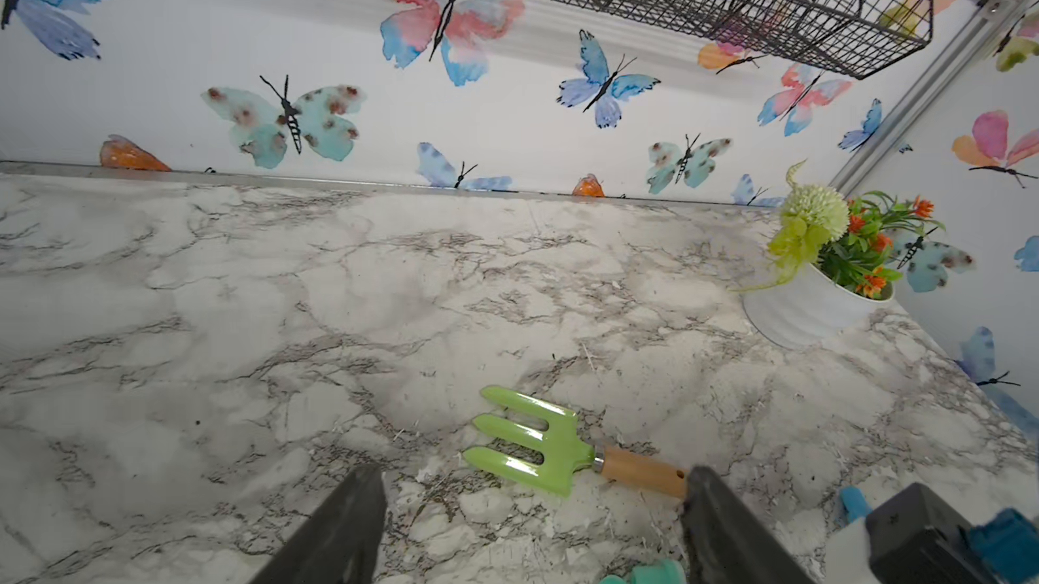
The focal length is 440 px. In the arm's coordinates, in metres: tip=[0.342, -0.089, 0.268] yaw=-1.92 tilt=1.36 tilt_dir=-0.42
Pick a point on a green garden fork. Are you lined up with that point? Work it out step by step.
Green garden fork: pixel (568, 456)
Spot straight below the gripper: below the picture
Error right in the picture ≈ 0.109 m
Error up in the picture ≈ 0.130 m
Picture right, in the arm's axes = (cos(yaw), sin(yaw)) = (cos(-1.92), sin(-1.92)) = (-0.342, -0.940)
Picture up, in the arm's axes = (-sin(yaw), cos(yaw)) = (0.940, -0.342)
Move = error right * picture right + error up * picture up = 0.109 * (-0.342, -0.940) + 0.130 * (0.940, -0.342) = (0.085, -0.147) m
Target = tip + move = (0.342, -0.089) + (0.085, -0.147) = (0.427, -0.236) m
Distance to move = sqrt(0.085^2 + (-0.147)^2) = 0.170 m
Lined up (within 0.02 m)? 0.170 >= 0.02, so no
